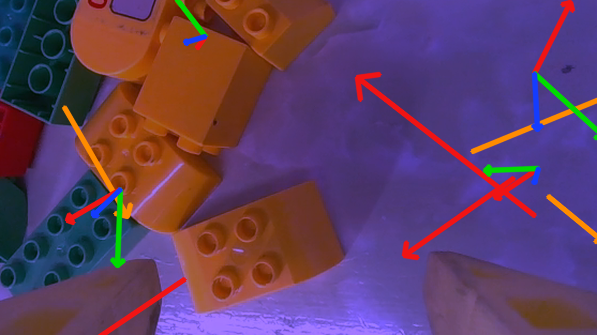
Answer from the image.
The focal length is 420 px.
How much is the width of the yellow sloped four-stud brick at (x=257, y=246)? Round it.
3 cm

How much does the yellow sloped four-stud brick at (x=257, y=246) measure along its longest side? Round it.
6 cm

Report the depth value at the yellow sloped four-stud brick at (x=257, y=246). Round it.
15 cm

